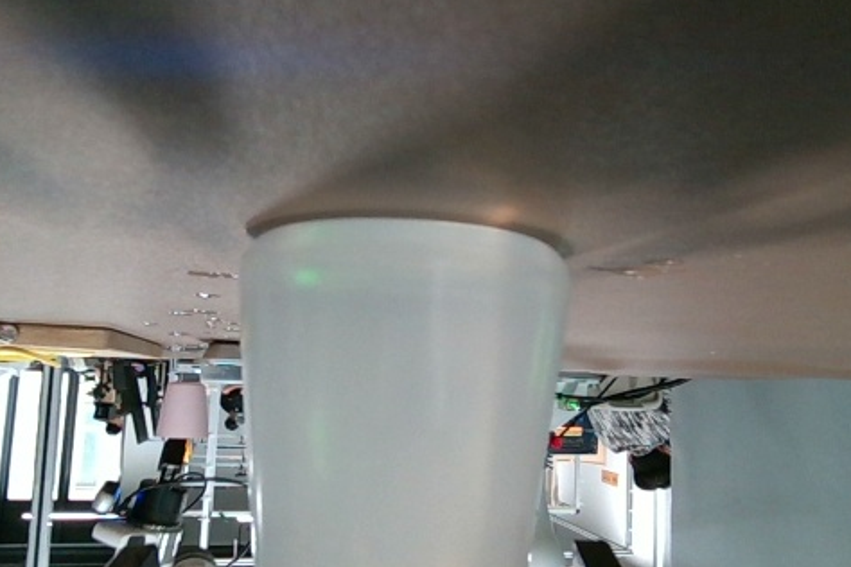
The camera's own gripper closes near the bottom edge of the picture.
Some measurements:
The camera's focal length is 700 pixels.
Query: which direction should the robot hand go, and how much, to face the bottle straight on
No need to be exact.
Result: Roughly 1 cm right and 3 cm up.
